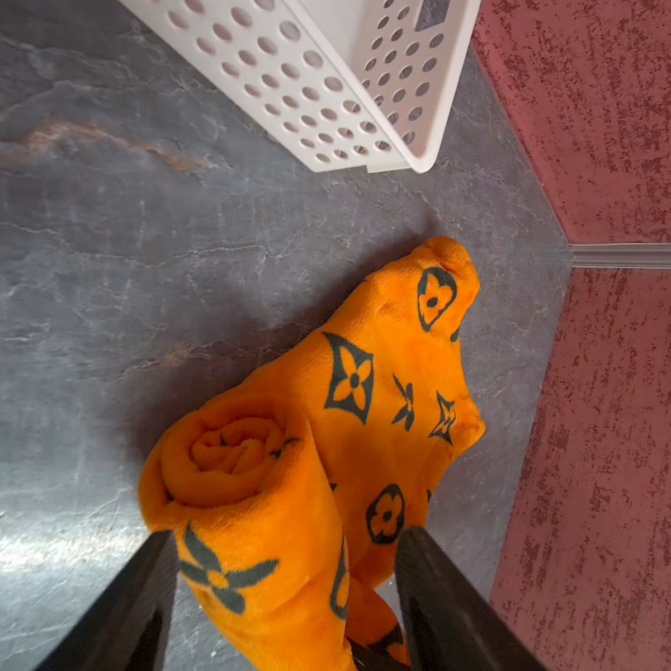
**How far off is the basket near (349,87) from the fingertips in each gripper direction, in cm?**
Right: 2.8 cm, up: 10.4 cm, forward: 13.8 cm

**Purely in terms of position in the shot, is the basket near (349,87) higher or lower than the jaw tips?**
Higher

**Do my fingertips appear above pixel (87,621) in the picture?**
Yes

